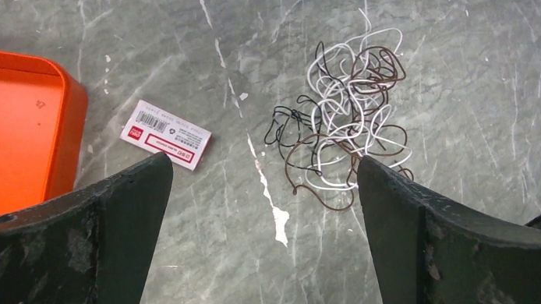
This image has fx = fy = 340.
Q: From the viewpoint of someone looking out from the camera, is the orange tray seen at (17, 100) on their right or left?
A: left
Q: A person stands in front of the camera, facing it. Which of their hands, left or right, is farther from the orange tray seen at (17, 100)?
A: left
